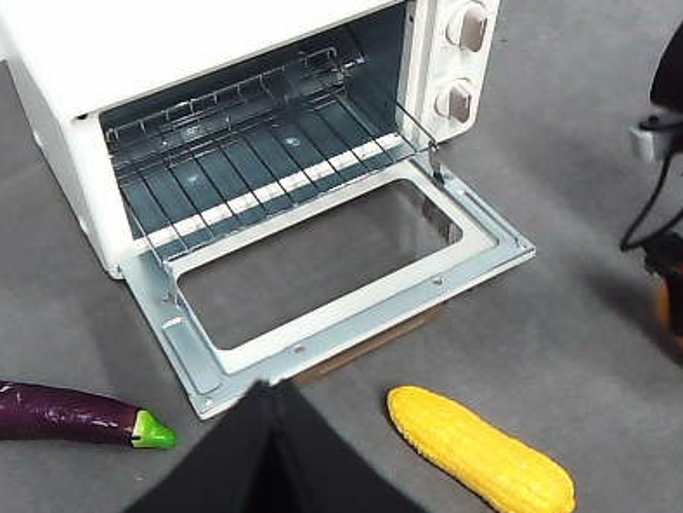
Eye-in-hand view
how far the oven at (226, 21) from the surface at (671, 9) I'd say 57.5 centimeters.
Please report the distance between the lens and the oven at (226, 21). Somewhere near 54.2 centimeters.
what depth is the surface at (276, 127) at Somewhere near 72.5 centimeters.
the depth at the surface at (52, 56)? Roughly 51.5 centimeters from the viewpoint.
